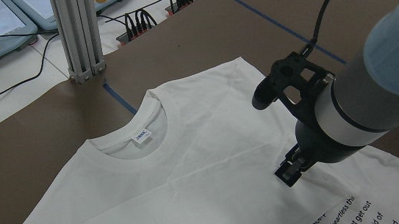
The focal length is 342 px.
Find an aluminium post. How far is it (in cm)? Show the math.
Pixel: (76, 23)
Endpoints: (58, 24), (96, 17)
Size in the image = √((96 - 58)² + (24 - 17)²) = 39 px
Actual size ≈ 6.3 cm
Distance from the camera = focal length · actual size / size in the image = 342 · 6.3 / 39 = 55.2 cm
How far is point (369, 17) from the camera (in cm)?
79.0
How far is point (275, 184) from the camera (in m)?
0.540
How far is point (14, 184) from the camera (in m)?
0.531
